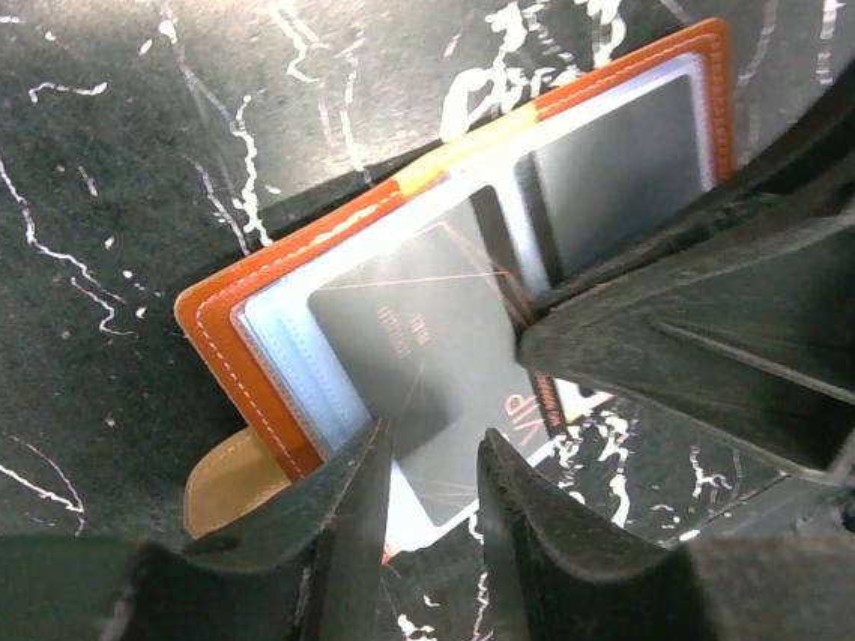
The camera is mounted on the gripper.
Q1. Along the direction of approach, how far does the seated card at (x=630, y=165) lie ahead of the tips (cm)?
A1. 6.1

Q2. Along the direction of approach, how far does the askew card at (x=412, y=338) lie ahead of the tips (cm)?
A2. 2.0

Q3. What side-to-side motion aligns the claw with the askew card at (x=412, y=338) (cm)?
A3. left: 0.5

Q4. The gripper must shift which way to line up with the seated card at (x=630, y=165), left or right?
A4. right

